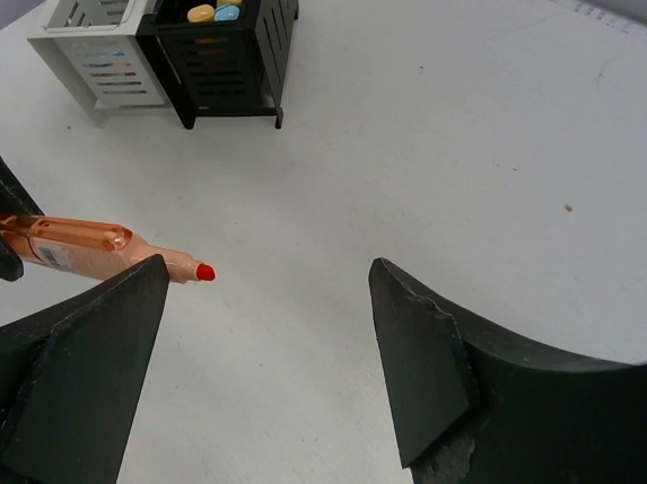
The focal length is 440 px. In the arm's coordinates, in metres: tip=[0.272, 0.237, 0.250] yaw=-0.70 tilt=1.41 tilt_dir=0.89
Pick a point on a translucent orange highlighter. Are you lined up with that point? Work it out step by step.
Translucent orange highlighter: at (84, 247)
Spot straight below the gripper: (322, 386)
Error right in the picture ≈ -0.067 m
Error up in the picture ≈ 0.011 m
Picture right, in the arm's axes = (cos(yaw), sin(yaw)) = (cos(-0.70), sin(-0.70)) = (0.765, -0.644)
Picture up, in the arm's axes = (-sin(yaw), cos(yaw)) = (0.644, 0.765)
Move = error right * picture right + error up * picture up = -0.067 * (0.765, -0.644) + 0.011 * (0.644, 0.765) = (-0.044, 0.052) m
New position = tip + move = (0.272, 0.237) + (-0.044, 0.052) = (0.228, 0.289) m
Distance to move = sqrt((-0.044)^2 + 0.052^2) = 0.068 m
Lined up (within 0.02 m)? 0.068 >= 0.02, so no
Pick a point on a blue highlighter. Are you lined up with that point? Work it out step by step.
Blue highlighter: at (226, 12)
Spot straight below the gripper: (322, 386)
Error right in the picture ≈ -0.059 m
Error up in the picture ≈ 0.275 m
Picture right, in the arm's axes = (cos(yaw), sin(yaw)) = (cos(-0.70), sin(-0.70)) = (0.765, -0.644)
Picture up, in the arm's axes = (-sin(yaw), cos(yaw)) = (0.644, 0.765)
Move = error right * picture right + error up * picture up = -0.059 * (0.765, -0.644) + 0.275 * (0.644, 0.765) = (0.132, 0.248) m
New position = tip + move = (0.272, 0.237) + (0.132, 0.248) = (0.404, 0.485) m
Distance to move = sqrt(0.132^2 + 0.248^2) = 0.281 m
Lined up (within 0.02 m)? 0.281 >= 0.02, so no
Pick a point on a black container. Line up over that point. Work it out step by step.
Black container: at (219, 69)
Spot straight below the gripper: (322, 386)
Error right in the picture ≈ -0.079 m
Error up in the picture ≈ 0.269 m
Picture right, in the arm's axes = (cos(yaw), sin(yaw)) = (cos(-0.70), sin(-0.70)) = (0.765, -0.644)
Picture up, in the arm's axes = (-sin(yaw), cos(yaw)) = (0.644, 0.765)
Move = error right * picture right + error up * picture up = -0.079 * (0.765, -0.644) + 0.269 * (0.644, 0.765) = (0.113, 0.257) m
New position = tip + move = (0.272, 0.237) + (0.113, 0.257) = (0.385, 0.494) m
Distance to move = sqrt(0.113^2 + 0.257^2) = 0.281 m
Lined up to begin with (within 0.02 m)? 0.281 >= 0.02, so no
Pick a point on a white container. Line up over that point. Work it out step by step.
White container: at (84, 35)
Spot straight below the gripper: (322, 386)
Error right in the picture ≈ -0.188 m
Error up in the picture ≈ 0.274 m
Picture right, in the arm's axes = (cos(yaw), sin(yaw)) = (cos(-0.70), sin(-0.70)) = (0.765, -0.644)
Picture up, in the arm's axes = (-sin(yaw), cos(yaw)) = (0.644, 0.765)
Move = error right * picture right + error up * picture up = -0.188 * (0.765, -0.644) + 0.274 * (0.644, 0.765) = (0.033, 0.331) m
New position = tip + move = (0.272, 0.237) + (0.033, 0.331) = (0.305, 0.568) m
Distance to move = sqrt(0.033^2 + 0.331^2) = 0.333 m
Lined up to begin with (within 0.02 m)? 0.333 >= 0.02, so no
